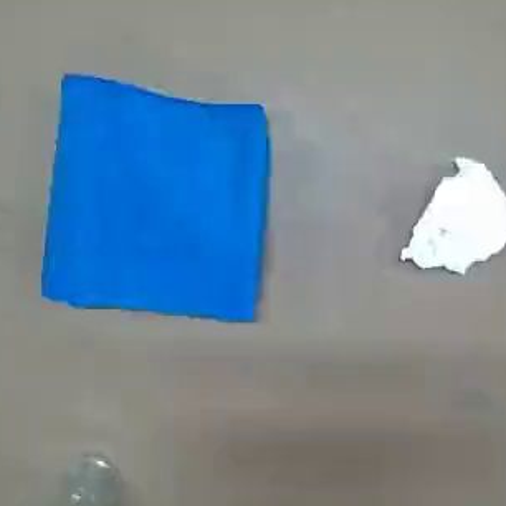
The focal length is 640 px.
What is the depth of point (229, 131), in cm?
53.9
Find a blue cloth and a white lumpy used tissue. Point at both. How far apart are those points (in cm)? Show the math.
Blue cloth: pixel (161, 177), depth ≈ 53.5 cm
White lumpy used tissue: pixel (462, 229), depth ≈ 54.5 cm
Gap in the image plane ≈ 25.7 cm
Depth gap = 54.5 - 53.5 = 1.0 cm
Straight-line distance = √(gap in the image plane² + depth gap²) = √(25.7² + 1.0²) = 25.7 cm
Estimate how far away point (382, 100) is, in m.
0.556
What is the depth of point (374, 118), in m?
0.558
